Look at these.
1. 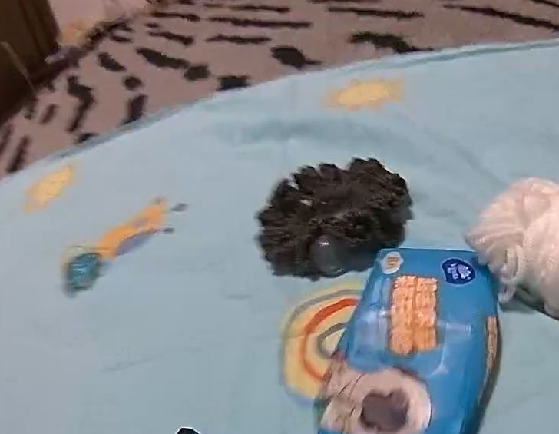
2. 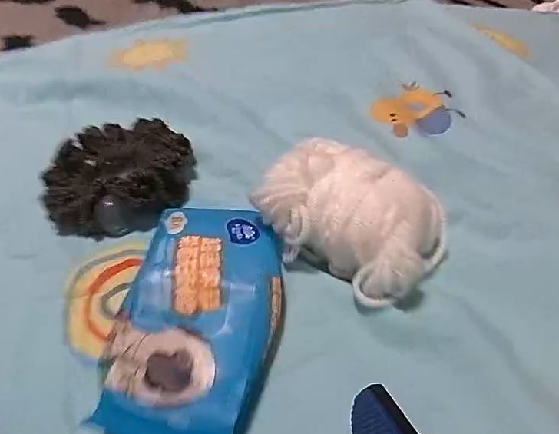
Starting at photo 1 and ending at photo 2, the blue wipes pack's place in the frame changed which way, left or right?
left
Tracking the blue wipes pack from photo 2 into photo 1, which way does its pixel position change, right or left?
right
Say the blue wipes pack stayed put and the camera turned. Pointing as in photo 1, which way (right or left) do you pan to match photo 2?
right
